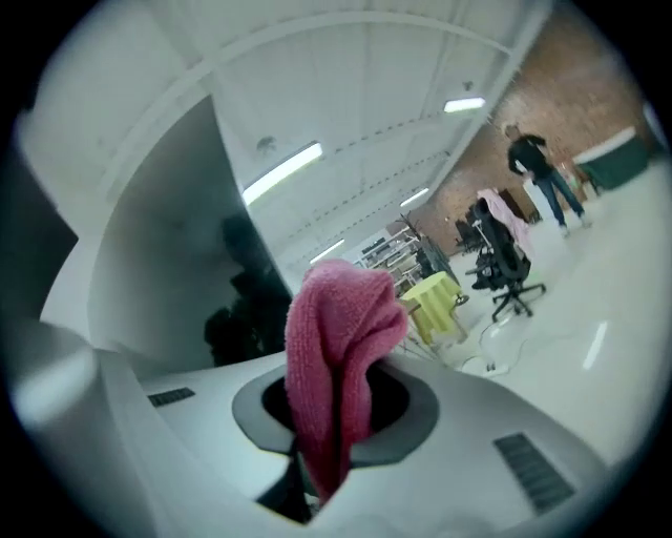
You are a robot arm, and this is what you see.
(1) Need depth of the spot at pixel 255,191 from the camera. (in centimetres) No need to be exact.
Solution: I'd estimate 146 cm.
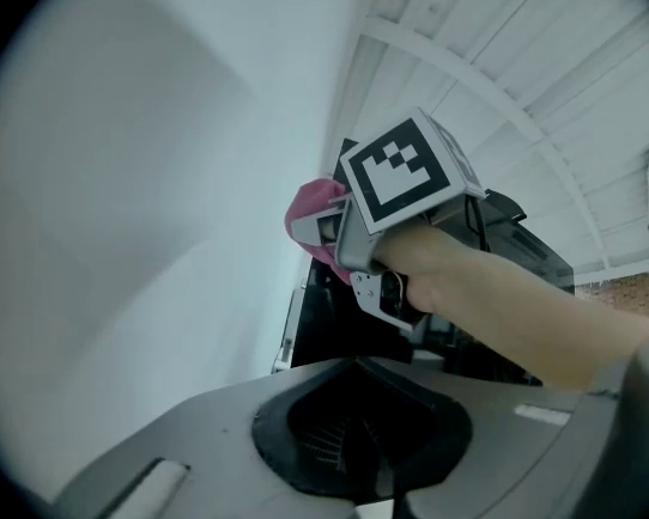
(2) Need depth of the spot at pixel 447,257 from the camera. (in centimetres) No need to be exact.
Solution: I'd estimate 11 cm.
